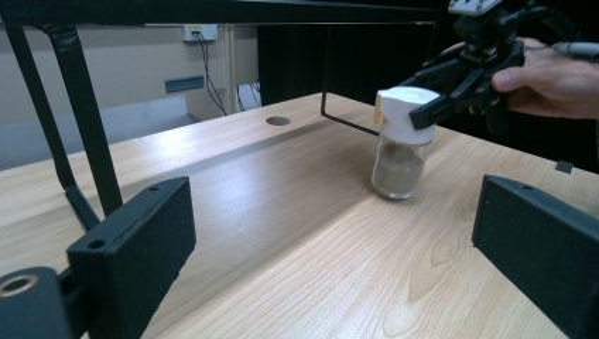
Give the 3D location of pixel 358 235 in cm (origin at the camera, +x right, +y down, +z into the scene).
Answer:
(7.6, 8.4, 39.0)

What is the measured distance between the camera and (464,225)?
41.7 cm

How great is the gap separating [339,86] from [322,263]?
4.218 feet

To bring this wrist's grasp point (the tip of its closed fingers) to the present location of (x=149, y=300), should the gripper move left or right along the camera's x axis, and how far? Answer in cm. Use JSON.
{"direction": "left", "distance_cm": 4.5}

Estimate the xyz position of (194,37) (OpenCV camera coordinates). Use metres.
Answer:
(-0.529, -0.670, 1.549)

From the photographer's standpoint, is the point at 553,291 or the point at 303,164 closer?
the point at 553,291

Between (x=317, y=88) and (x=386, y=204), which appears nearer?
(x=386, y=204)

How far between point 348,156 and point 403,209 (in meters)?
0.18

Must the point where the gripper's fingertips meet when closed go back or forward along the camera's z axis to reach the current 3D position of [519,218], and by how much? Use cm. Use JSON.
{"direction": "back", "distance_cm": 2.9}

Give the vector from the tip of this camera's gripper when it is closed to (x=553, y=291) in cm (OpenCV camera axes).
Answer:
(5.1, 2.3, -3.9)

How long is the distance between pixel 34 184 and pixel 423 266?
55.1 cm

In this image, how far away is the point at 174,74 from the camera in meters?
1.57

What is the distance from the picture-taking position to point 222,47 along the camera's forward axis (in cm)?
169.3

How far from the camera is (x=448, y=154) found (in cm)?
61.9

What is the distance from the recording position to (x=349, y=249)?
0.37 meters

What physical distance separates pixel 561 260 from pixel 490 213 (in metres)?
0.02

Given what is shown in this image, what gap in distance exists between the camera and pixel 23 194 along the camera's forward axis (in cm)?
42.9

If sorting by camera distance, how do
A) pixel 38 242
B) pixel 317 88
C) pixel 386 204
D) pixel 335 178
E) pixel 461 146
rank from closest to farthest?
pixel 38 242 < pixel 386 204 < pixel 335 178 < pixel 461 146 < pixel 317 88

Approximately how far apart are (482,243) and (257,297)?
249mm

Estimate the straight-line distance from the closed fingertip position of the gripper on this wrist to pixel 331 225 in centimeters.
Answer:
30.3

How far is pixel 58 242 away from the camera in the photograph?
0.35 m

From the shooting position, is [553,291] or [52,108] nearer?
[553,291]

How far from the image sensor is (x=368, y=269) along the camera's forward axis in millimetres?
341

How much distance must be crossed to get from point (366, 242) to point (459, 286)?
10.9cm

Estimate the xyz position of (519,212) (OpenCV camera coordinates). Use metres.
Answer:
(0.061, 0.012, 0.083)

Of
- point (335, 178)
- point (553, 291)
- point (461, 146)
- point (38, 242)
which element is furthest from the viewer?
point (461, 146)

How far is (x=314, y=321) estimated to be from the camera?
0.923ft
